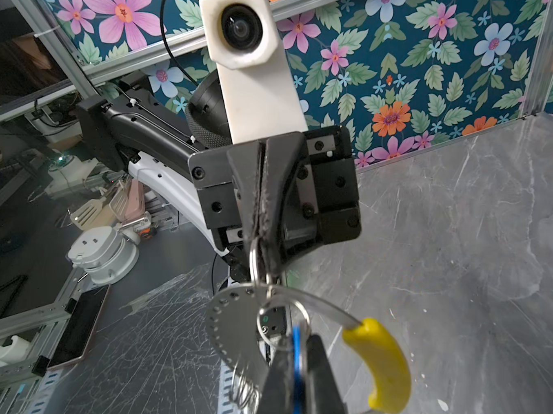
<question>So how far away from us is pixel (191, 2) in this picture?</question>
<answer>53.1 centimetres</answer>
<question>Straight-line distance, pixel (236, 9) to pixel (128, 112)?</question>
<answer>26.0 centimetres</answer>
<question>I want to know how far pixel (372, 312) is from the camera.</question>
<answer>46.3 centimetres</answer>
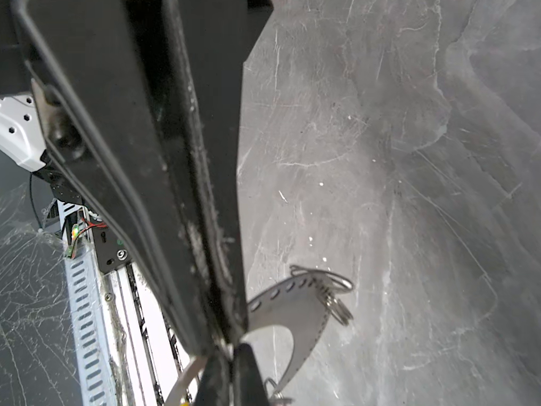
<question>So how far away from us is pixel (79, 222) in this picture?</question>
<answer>48.4 centimetres</answer>
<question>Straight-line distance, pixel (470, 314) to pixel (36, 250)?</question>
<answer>52.9 centimetres</answer>
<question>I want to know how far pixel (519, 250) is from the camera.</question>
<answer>42.1 centimetres</answer>
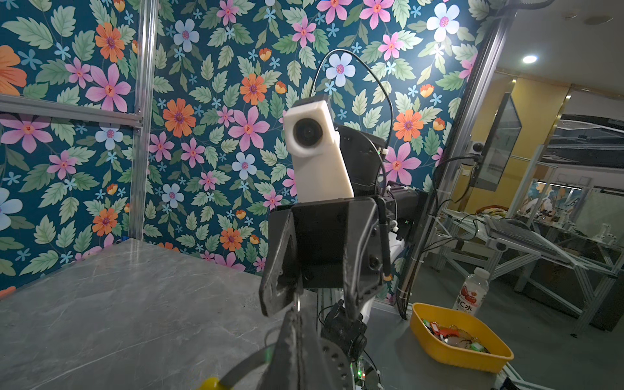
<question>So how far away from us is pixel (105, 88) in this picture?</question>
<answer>62.8 centimetres</answer>
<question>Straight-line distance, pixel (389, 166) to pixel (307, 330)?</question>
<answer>71.0 centimetres</answer>
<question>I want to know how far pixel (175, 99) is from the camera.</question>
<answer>75.2 centimetres</answer>
